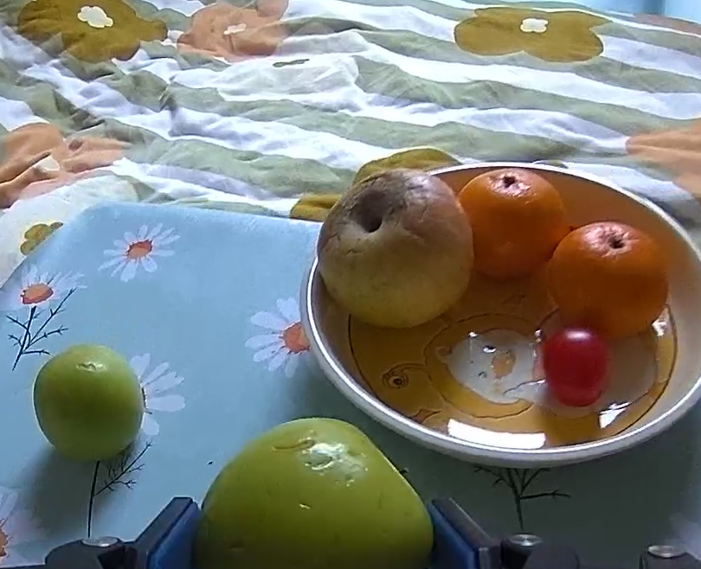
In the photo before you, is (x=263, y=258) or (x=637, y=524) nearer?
(x=637, y=524)

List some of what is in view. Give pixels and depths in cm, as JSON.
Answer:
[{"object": "bowl", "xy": [698, 380], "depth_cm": 23.4}, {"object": "tablecloth", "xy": [204, 277], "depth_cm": 37.8}]

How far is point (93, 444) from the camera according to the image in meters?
0.268

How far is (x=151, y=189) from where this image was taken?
2.747ft

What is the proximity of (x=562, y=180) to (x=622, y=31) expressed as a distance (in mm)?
842

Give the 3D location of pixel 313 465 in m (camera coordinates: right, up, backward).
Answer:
(-0.007, -0.034, -0.118)

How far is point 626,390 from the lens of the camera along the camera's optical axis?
268mm

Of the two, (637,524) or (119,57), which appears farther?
(119,57)

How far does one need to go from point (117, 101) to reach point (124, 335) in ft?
2.780

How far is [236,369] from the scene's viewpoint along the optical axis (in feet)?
1.043

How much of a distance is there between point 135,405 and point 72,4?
47.32 inches

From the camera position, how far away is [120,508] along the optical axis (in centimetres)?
26.2

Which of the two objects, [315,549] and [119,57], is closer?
[315,549]

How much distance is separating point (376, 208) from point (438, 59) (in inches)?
31.88

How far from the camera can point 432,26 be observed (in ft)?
3.584

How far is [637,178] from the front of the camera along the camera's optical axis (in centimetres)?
68.7

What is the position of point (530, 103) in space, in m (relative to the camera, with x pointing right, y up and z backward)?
(0.259, 0.263, -0.879)

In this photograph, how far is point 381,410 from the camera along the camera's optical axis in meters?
0.242
